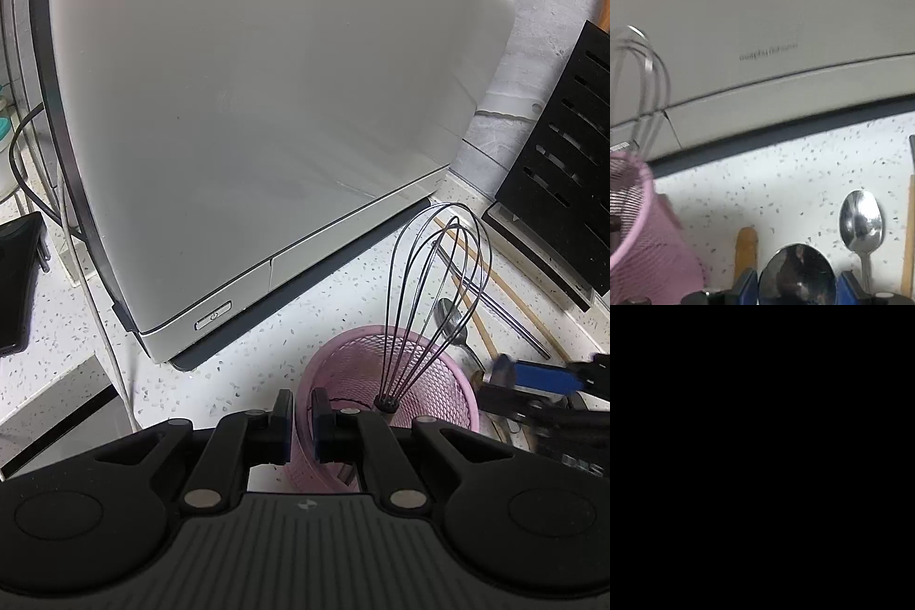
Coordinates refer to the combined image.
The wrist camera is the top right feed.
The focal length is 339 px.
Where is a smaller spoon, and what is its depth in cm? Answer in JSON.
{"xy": [860, 219], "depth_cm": 23.3}
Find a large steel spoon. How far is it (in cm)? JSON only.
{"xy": [797, 278], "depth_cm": 14.1}
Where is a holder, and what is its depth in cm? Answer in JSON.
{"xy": [654, 255], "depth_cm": 15.1}
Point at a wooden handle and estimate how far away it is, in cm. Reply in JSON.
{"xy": [744, 250], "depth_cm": 23.5}
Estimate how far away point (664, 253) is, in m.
0.16
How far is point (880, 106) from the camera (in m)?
0.32
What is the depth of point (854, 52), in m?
0.26
